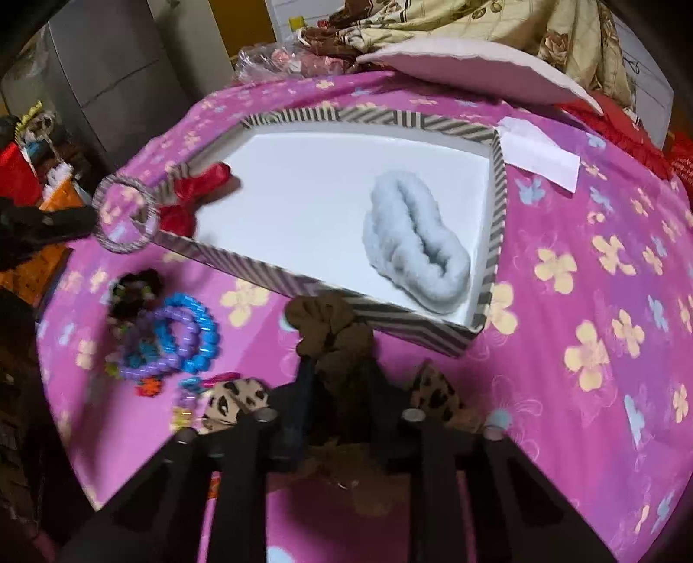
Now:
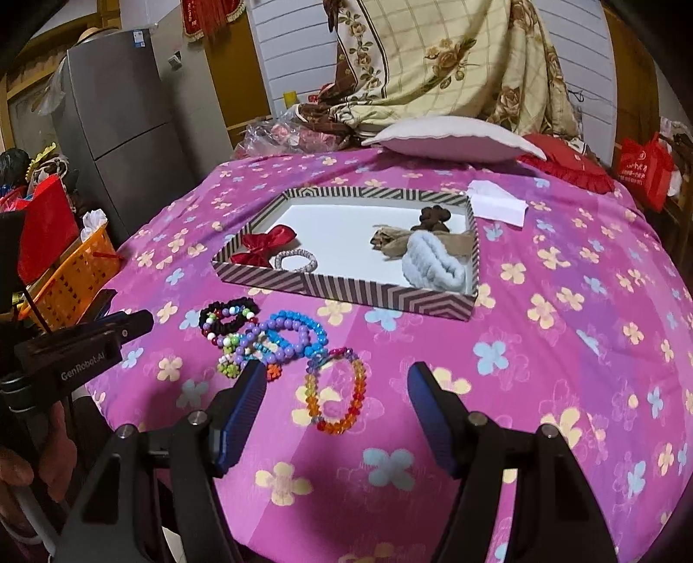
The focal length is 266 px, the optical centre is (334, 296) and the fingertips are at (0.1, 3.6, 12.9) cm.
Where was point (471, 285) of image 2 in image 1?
[477, 293]
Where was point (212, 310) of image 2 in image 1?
[123, 283]
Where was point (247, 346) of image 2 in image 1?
[129, 344]
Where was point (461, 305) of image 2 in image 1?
[444, 337]
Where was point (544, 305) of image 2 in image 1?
[594, 345]
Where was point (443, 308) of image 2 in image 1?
[412, 333]
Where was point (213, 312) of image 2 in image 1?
[123, 286]
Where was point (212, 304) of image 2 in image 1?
[124, 275]
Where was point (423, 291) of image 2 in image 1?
[373, 301]
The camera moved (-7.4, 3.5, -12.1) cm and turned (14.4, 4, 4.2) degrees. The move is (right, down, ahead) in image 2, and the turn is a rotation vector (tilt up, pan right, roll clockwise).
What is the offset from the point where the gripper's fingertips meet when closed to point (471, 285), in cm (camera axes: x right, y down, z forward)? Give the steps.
In image 1: (477, 293)
Lens distortion: large, but it has little effect on this depth
Without the rotation = (477, 293) rotated by (-14.4, -4, -4.2) degrees = (459, 350)
Disparity in y = 350 - 285 = 65 px
Pixels from centre = 350 - 296 = 54 px
Depth = (focal length * move down - pixels from centre * move ahead) / disparity = (266 * 3.5 - 54 * (-12.1)) / 65 = (931 - (-653.4)) / 65 = 1584.4 / 65 = 24.4 cm
Right of the camera ~ 13.9 cm
Down from the camera ~ -1.1 cm
Offset = (right, down, depth) - fingertips = (13.9, -1.1, 24.4) - (0.1, 3.6, 12.9) = (13.8, -4.7, 11.5) cm
Would the fingertips close on that exact spot? no
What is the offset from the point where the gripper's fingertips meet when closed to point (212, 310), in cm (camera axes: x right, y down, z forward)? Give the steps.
In image 1: (123, 283)
Lens distortion: too large to triangulate
Depth ~ 30.4 cm
Right of the camera ~ -15.0 cm
Down from the camera ~ 1.8 cm
Offset = (right, down, depth) - fingertips = (-15.0, 1.8, 30.4) - (0.1, 3.6, 12.9) = (-15.1, -1.8, 17.5) cm
Would the fingertips close on that exact spot? no
